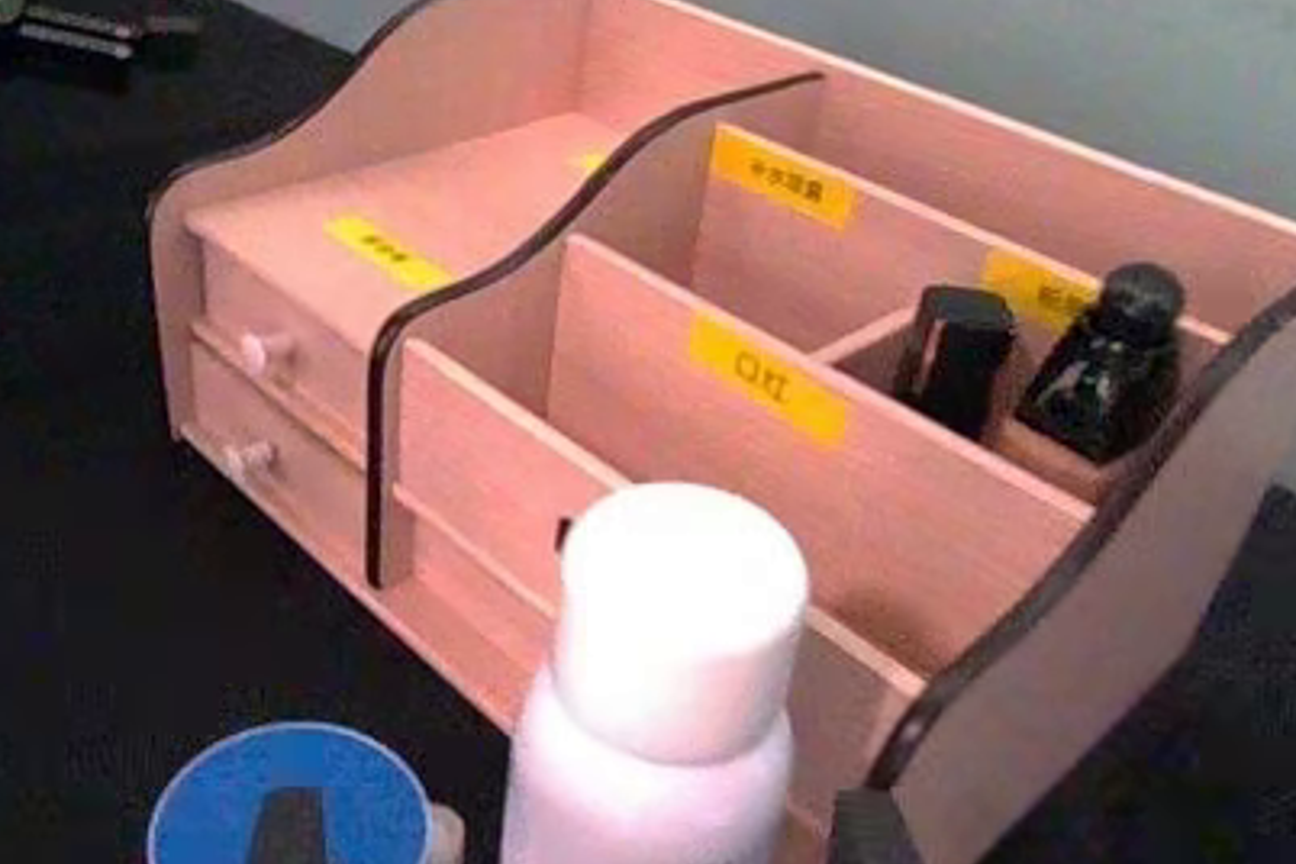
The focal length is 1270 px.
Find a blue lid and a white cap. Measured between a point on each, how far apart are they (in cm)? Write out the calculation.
Blue lid: pixel (227, 817), depth ≈ 24.6 cm
White cap: pixel (681, 620), depth ≈ 17.3 cm
Offset in the image plane ≈ 9.3 cm
Depth offset = 24.6 - 17.3 = 7.3 cm
Straight-line distance = sqrt(offset in the image plane^2 + depth offset^2) = sqrt(9.3^2 + 7.3^2) = 11.8 cm
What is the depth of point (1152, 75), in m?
0.453
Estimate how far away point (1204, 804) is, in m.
0.339
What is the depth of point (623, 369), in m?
0.351
